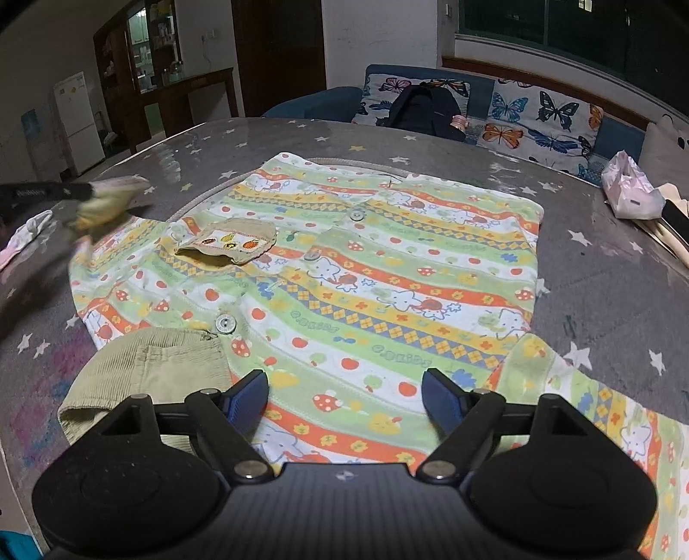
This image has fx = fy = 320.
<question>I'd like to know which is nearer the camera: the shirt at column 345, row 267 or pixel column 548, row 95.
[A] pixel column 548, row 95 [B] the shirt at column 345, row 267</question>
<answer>B</answer>
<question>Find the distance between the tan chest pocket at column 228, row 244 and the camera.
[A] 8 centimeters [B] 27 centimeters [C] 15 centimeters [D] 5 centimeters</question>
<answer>B</answer>
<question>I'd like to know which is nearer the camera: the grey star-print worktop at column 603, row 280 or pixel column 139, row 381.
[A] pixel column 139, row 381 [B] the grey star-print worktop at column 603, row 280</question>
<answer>A</answer>
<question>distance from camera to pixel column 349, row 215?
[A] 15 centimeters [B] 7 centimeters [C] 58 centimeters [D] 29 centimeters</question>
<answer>D</answer>
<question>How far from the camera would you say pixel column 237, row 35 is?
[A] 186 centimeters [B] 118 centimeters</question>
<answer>A</answer>
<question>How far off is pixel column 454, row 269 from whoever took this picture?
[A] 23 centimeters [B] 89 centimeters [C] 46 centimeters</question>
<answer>A</answer>
